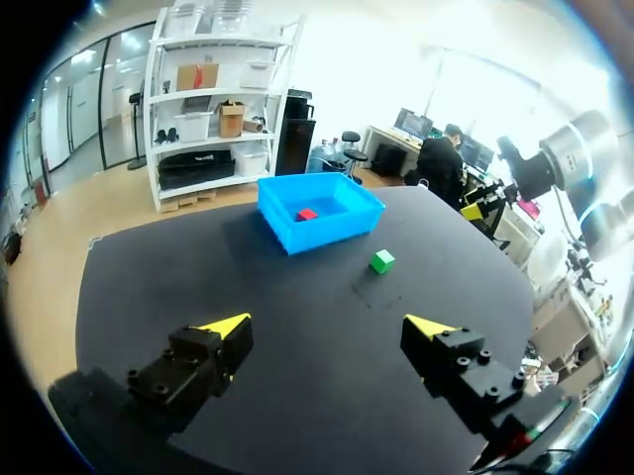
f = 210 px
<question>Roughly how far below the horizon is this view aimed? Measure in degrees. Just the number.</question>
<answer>39</answer>
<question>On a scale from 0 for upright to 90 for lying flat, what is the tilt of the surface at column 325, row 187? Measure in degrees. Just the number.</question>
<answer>3</answer>
